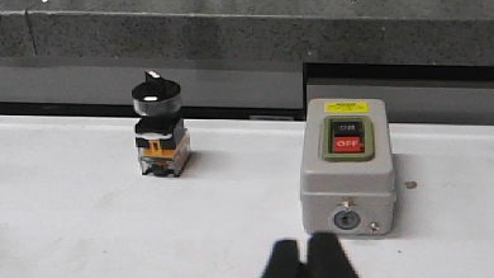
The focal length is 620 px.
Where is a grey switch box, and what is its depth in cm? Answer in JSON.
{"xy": [347, 166], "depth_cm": 38.4}
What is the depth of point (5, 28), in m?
0.512
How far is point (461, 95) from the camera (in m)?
0.522
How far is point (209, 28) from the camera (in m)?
0.498
